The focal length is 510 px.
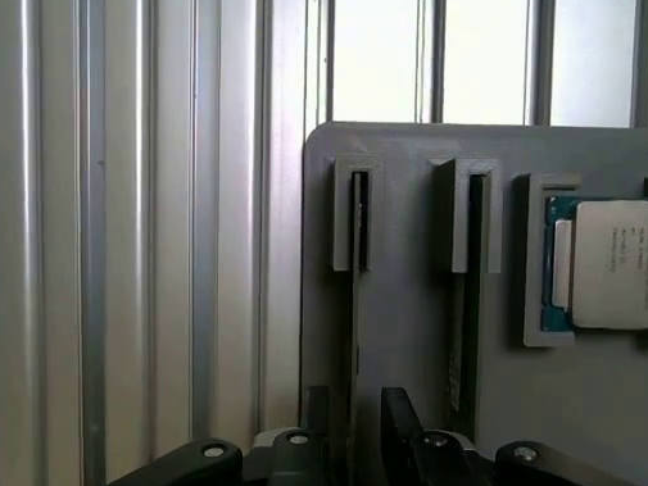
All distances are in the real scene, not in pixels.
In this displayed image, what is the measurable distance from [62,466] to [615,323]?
0.654 ft

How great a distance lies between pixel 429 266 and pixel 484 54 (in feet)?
0.258

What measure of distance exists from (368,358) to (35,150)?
139 millimetres

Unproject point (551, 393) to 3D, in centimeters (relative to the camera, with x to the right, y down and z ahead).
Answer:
(8.1, 5.4, 17.9)

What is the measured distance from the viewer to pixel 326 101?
7.16 inches

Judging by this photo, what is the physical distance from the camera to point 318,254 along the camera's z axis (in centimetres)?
17.8

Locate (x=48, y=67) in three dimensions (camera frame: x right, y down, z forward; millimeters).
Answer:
(-97, -62, 177)

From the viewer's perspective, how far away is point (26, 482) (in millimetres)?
177

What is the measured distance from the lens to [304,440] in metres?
0.110

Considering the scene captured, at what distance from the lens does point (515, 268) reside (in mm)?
177

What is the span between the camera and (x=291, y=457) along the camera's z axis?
10.0 cm

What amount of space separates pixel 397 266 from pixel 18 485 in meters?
0.158

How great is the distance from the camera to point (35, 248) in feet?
0.583

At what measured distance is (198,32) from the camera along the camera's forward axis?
7.10 inches

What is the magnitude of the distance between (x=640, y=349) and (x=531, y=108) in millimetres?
95

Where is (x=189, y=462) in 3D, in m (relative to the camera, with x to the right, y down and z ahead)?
(-0.026, 0.042, 0.094)

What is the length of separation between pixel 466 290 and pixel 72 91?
0.151 metres

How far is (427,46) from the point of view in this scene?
7.25 inches
